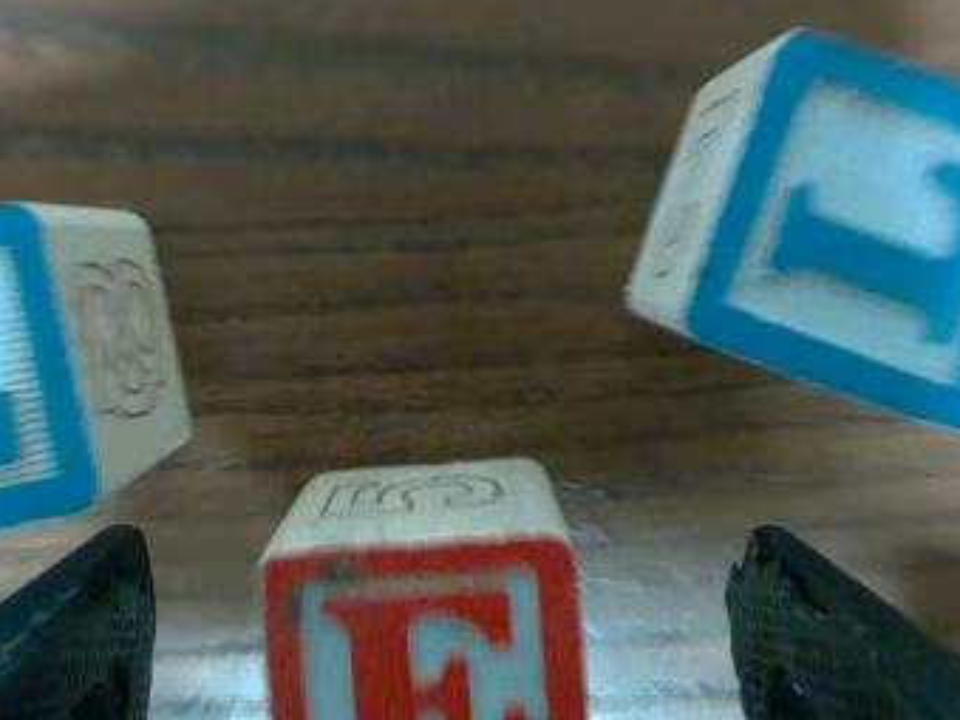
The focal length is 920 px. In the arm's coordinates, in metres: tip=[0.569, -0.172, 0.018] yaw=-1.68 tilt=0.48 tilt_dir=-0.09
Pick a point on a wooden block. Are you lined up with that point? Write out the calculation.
Wooden block: pixel (417, 571)
Spot straight below the gripper: (425, 582)
Error right in the image ~ -0.001 m
Error up in the image ~ 0.005 m
Image right, in the arm's axes = (cos(yaw), sin(yaw)) = (cos(-1.68), sin(-1.68)) = (-0.109, -0.994)
Image up, in the arm's axes = (-sin(yaw), cos(yaw)) = (0.994, -0.109)
Move = error right * image right + error up * image up = -0.001 * (-0.109, -0.994) + 0.005 * (0.994, -0.109) = (0.005, 0.000) m
Target = tip + move = (0.569, -0.172) + (0.005, 0.000) = (0.574, -0.172) m
Length of the move = sqrt(0.005**2 + 0.000**2) = 0.005 m
Lined up (within 0.02 m)? 0.005 < 0.02, so yes
